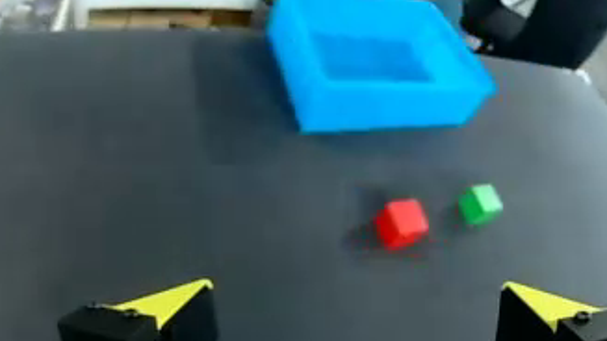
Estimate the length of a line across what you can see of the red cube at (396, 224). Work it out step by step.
True size ≈ 4.7 cm
Opposite edges: (375, 233), (425, 213)
Size in the image = sqrt((425 - 375)^2 + (233 - 213)^2) = 54 px
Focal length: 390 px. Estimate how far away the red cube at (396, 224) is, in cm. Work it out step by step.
Distance from the camera = focal length * true size / size in the image = 390 * 4.7 / 54 = 33.9 cm
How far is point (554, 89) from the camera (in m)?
0.689
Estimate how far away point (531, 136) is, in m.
0.546
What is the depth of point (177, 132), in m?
0.322
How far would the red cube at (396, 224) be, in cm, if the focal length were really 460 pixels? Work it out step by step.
Distance from the camera = focal length * true size / size in the image = 460 * 4.7 / 54 = 40.0 cm
